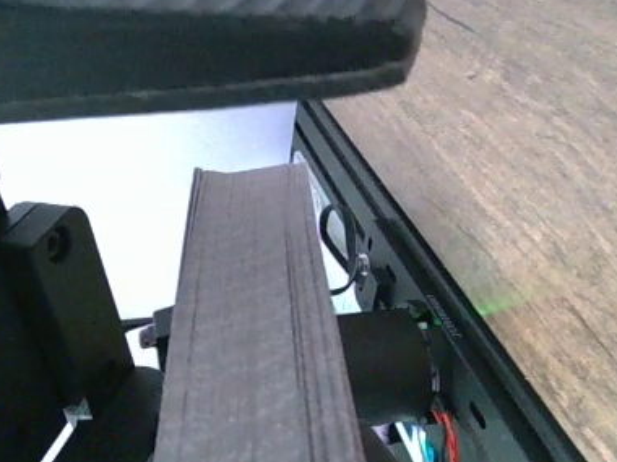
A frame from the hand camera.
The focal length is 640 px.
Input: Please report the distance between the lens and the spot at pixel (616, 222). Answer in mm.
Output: Roughly 237 mm.
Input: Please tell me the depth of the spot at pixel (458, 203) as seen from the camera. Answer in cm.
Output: 34 cm, roughly.
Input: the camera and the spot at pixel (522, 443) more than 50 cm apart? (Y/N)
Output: N.
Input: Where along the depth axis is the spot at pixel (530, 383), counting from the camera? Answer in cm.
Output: Around 29 cm.
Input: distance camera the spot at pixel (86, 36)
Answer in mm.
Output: 55 mm from the camera.
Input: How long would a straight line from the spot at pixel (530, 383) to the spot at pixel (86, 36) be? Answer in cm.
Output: About 28 cm.
